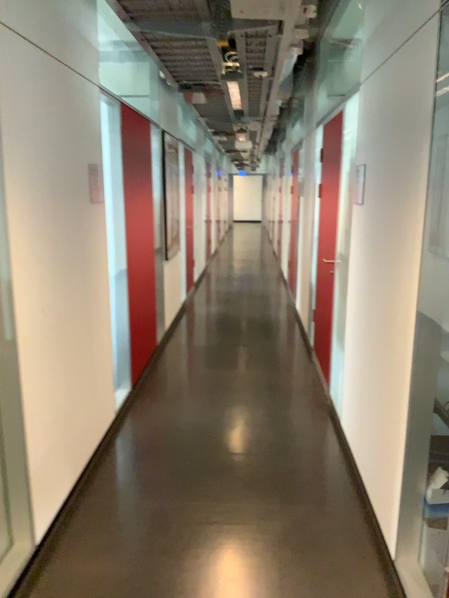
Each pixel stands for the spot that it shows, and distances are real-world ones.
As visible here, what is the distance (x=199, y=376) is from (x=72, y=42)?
2707 millimetres

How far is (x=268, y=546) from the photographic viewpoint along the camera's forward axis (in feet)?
7.37

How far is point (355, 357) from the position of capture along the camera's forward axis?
2742mm

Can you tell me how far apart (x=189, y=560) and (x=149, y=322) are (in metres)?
2.48

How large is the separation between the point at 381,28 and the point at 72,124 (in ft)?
5.01

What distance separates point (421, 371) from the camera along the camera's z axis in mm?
1854

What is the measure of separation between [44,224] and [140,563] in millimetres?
1516

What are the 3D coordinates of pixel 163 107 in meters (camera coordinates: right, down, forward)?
(-0.59, -1.83, 4.94)

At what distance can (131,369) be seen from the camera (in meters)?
3.88

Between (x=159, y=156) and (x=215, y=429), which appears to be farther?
(x=159, y=156)

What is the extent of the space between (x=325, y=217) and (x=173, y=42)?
66.8 inches

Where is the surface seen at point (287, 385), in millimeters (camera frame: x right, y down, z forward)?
(525, 763, 4102)

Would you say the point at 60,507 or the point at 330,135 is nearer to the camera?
the point at 60,507

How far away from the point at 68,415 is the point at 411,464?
1610 millimetres

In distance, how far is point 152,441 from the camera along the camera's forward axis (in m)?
3.16

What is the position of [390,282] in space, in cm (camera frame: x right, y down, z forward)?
(72, -4, 215)

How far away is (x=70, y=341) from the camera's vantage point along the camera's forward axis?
253 centimetres

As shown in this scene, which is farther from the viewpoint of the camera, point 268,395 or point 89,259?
point 268,395

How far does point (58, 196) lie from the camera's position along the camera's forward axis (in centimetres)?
231

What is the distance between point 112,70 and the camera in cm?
316

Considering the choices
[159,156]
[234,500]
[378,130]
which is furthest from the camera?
[159,156]

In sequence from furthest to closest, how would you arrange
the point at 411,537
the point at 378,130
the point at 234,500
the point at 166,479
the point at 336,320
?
the point at 336,320 > the point at 166,479 > the point at 234,500 > the point at 378,130 > the point at 411,537

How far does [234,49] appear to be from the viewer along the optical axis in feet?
8.13
